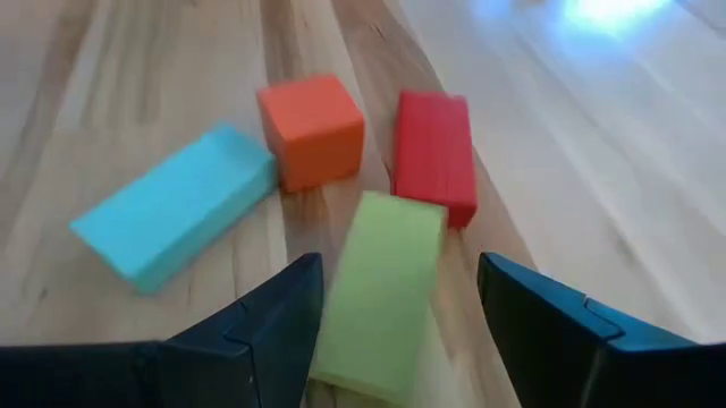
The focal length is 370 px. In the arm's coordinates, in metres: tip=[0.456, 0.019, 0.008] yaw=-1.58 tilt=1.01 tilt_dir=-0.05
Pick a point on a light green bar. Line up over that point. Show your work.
Light green bar: at (380, 288)
Where the gripper would land: (404, 272)
Offset right in the image: about -0.007 m
Offset up in the image: about -0.005 m
Image right, in the arm's axes = (cos(yaw), sin(yaw)) = (cos(-1.58), sin(-1.58)) = (-0.009, -1.000)
Image up, in the arm's axes = (-sin(yaw), cos(yaw)) = (1.000, -0.009)
Move = offset right * image right + offset up * image up = -0.007 * (-0.009, -1.000) + (-0.005) * (1.000, -0.009) = (-0.005, 0.007) m
New position = tip + move = (0.456, 0.019) + (-0.005, 0.007) = (0.451, 0.026) m
Distance to move = sqrt((-0.005)^2 + 0.007^2) = 0.009 m
Lined up already (within 0.02 m)? 0.009 < 0.02, so yes
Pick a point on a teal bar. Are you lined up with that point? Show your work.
Teal bar: at (170, 221)
Where the gripper would land: (404, 272)
Offset right in the image: about -0.073 m
Offset up in the image: about 0.014 m
Image right, in the arm's axes = (cos(yaw), sin(yaw)) = (cos(-1.58), sin(-1.58)) = (-0.009, -1.000)
Image up, in the arm's axes = (-sin(yaw), cos(yaw)) = (1.000, -0.009)
Move = offset right * image right + offset up * image up = -0.073 * (-0.009, -1.000) + 0.014 * (1.000, -0.009) = (0.015, 0.073) m
New position = tip + move = (0.456, 0.019) + (0.015, 0.073) = (0.471, 0.092) m
Distance to move = sqrt(0.015^2 + 0.073^2) = 0.075 m
Lined up (within 0.02 m)? 0.075 >= 0.02, so no
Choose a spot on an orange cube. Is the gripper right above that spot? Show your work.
Orange cube: at (311, 128)
Where the gripper would land: (404, 272)
Offset right in the image: about -0.031 m
Offset up in the image: about 0.045 m
Image right, in the arm's axes = (cos(yaw), sin(yaw)) = (cos(-1.58), sin(-1.58)) = (-0.009, -1.000)
Image up, in the arm's axes = (-sin(yaw), cos(yaw)) = (1.000, -0.009)
Move = offset right * image right + offset up * image up = -0.031 * (-0.009, -1.000) + 0.045 * (1.000, -0.009) = (0.045, 0.031) m
New position = tip + move = (0.456, 0.019) + (0.045, 0.031) = (0.501, 0.050) m
Distance to move = sqrt(0.045^2 + 0.031^2) = 0.055 m
Lined up (within 0.02 m)? 0.055 >= 0.02, so no
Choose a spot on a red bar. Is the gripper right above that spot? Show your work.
Red bar: at (435, 153)
Where the gripper would land: (404, 272)
Offset right in the image: about 0.015 m
Offset up in the image: about 0.051 m
Image right, in the arm's axes = (cos(yaw), sin(yaw)) = (cos(-1.58), sin(-1.58)) = (-0.009, -1.000)
Image up, in the arm's axes = (-sin(yaw), cos(yaw)) = (1.000, -0.009)
Move = offset right * image right + offset up * image up = 0.015 * (-0.009, -1.000) + 0.051 * (1.000, -0.009) = (0.051, -0.015) m
New position = tip + move = (0.456, 0.019) + (0.051, -0.015) = (0.507, 0.004) m
Distance to move = sqrt(0.051^2 + (-0.015)^2) = 0.053 m
Lined up (within 0.02 m)? 0.053 >= 0.02, so no
